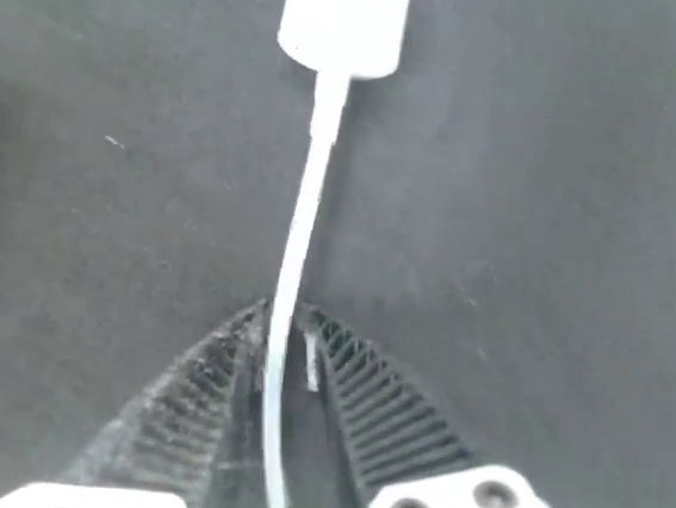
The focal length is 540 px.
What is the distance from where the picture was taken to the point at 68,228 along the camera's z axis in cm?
12.5

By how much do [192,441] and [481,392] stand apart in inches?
3.51

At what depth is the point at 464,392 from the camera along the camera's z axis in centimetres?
14.8

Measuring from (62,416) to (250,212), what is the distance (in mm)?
65

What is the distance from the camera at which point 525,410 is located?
15.3cm

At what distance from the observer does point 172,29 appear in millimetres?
127

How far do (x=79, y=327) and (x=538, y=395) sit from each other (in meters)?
0.123

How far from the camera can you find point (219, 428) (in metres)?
0.089

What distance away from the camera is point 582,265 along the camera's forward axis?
15.2cm

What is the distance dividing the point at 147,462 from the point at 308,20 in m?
0.093

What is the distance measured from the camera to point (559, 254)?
5.92 inches

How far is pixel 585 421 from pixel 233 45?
14.2 cm

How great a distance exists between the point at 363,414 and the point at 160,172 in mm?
75

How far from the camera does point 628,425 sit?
0.527ft

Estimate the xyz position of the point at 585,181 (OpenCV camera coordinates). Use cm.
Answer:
(6.9, -2.0, 15.0)

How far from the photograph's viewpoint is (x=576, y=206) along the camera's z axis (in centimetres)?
15.0

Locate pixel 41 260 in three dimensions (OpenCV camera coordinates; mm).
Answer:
(-68, 2, 124)

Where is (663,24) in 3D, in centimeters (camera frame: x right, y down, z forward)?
(9.1, -6.4, 15.0)
